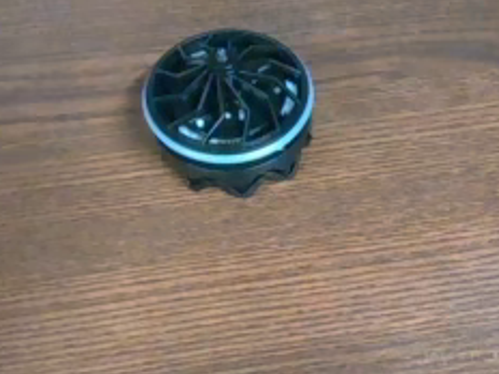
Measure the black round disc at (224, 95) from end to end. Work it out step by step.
Actual span ~ 5.4 cm
Edge pixels: (177, 45), (293, 169)
Span in the image = sqrt((293 - 177)**2 + (169 - 45)**2) = 170 px
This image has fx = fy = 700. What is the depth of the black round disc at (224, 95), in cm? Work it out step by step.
Depth = focal length * actual span / span in the image = 700 * 5.4 / 170 = 22.2 cm
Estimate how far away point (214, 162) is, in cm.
20.8
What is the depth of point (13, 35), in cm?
25.8
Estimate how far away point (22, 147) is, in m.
0.233
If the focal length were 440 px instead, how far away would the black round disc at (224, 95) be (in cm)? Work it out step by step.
Depth = focal length * actual span / span in the image = 440 * 5.4 / 170 = 14.0 cm
